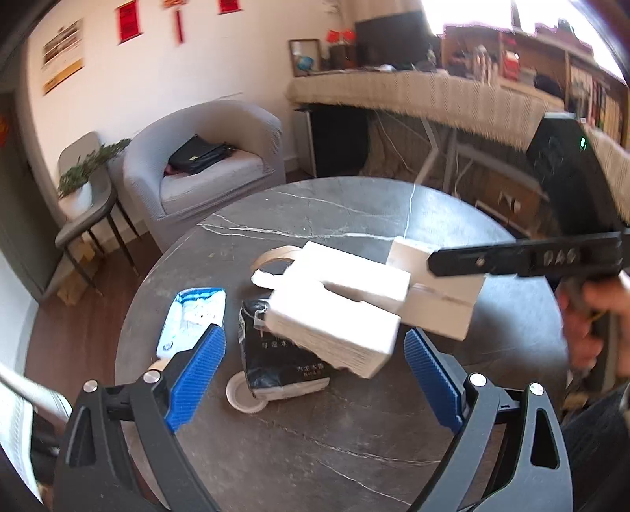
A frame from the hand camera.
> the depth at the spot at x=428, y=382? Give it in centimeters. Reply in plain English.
The z-distance from the camera to the spot at x=428, y=382 is 8.0 centimeters.
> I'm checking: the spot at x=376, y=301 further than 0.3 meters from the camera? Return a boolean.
false
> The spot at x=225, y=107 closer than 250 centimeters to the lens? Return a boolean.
true
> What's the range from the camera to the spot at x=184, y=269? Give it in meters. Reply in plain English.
Relative to the camera, the spot at x=184, y=269 sits at a depth of 0.260 meters.
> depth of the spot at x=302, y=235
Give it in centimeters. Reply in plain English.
Seen from the camera, the spot at x=302, y=235 lies at a depth of 28.1 centimeters.
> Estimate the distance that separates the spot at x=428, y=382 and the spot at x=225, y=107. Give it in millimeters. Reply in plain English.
Going straight from the spot at x=428, y=382 to the spot at x=225, y=107 covers 1405 millimeters.
